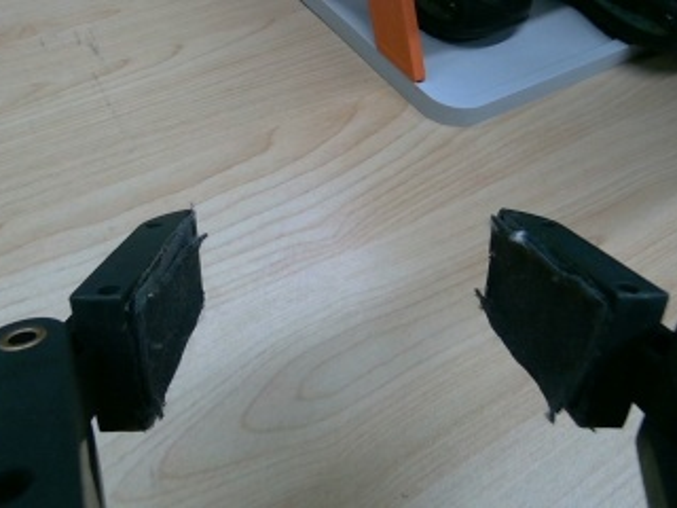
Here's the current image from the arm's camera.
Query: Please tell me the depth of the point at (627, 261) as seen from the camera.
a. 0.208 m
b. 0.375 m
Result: a
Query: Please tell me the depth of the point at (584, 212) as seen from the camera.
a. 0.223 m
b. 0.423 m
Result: a
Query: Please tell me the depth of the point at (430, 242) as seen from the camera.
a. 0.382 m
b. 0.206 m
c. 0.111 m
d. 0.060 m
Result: b
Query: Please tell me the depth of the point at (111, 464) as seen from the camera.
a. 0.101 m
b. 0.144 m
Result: b
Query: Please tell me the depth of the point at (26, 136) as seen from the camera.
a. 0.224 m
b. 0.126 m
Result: a
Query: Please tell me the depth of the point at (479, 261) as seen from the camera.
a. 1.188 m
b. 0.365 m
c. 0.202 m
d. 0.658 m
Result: c
